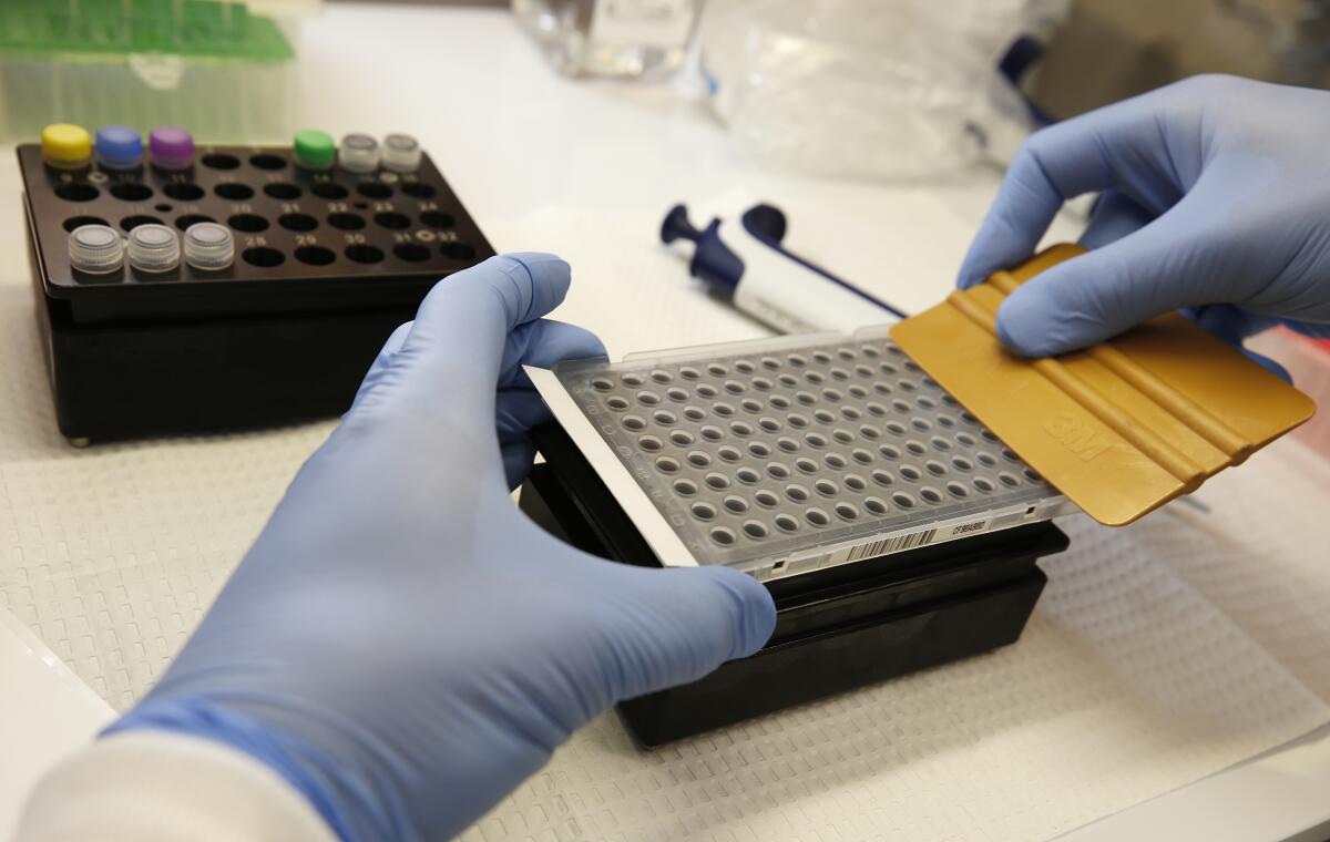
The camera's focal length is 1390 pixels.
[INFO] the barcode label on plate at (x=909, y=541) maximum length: 4.8 cm
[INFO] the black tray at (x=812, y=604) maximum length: 15.4 cm
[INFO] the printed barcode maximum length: 2.7 cm
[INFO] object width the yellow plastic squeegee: 8.3 cm
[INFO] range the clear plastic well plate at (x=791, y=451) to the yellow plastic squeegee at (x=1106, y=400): 11.1 cm
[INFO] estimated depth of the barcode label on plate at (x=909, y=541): 40.1 cm
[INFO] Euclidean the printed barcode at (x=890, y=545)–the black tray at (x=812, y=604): 2.8 cm
